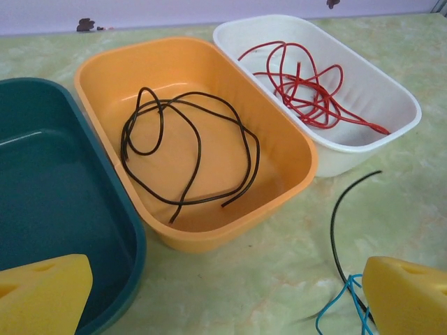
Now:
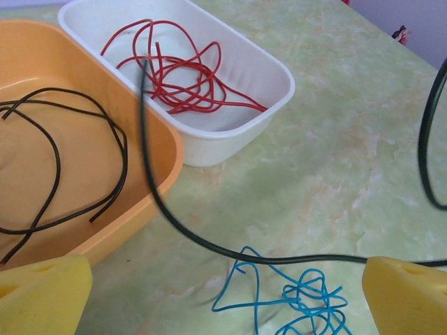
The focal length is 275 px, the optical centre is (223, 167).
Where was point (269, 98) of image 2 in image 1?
[386, 123]
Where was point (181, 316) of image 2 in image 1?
[294, 305]
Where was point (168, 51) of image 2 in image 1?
[289, 70]
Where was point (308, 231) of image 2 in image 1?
[419, 257]
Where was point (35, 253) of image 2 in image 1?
[180, 223]
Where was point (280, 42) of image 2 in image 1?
[394, 70]
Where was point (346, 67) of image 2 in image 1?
out of view
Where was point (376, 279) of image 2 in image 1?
on the gripper
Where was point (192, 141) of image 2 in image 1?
[321, 151]
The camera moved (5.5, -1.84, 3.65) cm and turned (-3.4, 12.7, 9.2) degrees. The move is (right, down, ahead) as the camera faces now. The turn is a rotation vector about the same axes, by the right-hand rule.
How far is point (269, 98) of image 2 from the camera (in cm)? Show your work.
Same point in image 1: (386, 123)
Lens distortion: small
Corrected for the turn = (386, 123) rotated by (3.4, -12.7, -9.2) degrees = (305, 92)
Disparity in x = 305 − 269 = 36 px
Pixels from centre = 305 − 223 = 82 px
Depth = (focal length × move right − pixels from centre × move ahead) ÷ disparity = (275 × 5.5 − 82 × 3.65) ÷ 36 = (1512.5 − 299.3) ÷ 36 = 1213.2 ÷ 36 = 33.7 cm
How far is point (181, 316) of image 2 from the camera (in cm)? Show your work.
Same point in image 1: (294, 305)
Lens distortion: small
Corrected for the turn = (294, 305) rotated by (3.4, -12.7, -9.2) degrees = (249, 273)
Disparity in x = 249 − 181 = 68 px
Pixels from centre = 249 − 223 = 26 px
Depth = (focal length × move right − pixels from centre × move ahead) ÷ disparity = (275 × 5.5 − 26 × 3.65) ÷ 68 = (1512.5 − 94.9) ÷ 68 = 1417.6 ÷ 68 = 20.8 cm
